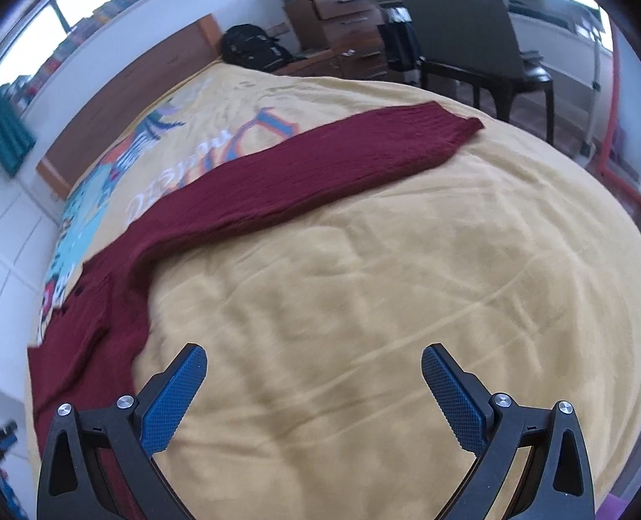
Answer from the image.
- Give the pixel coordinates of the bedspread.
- 405,276
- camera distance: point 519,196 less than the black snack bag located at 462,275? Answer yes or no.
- No black snack bag in view.
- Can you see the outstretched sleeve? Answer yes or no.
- Yes.
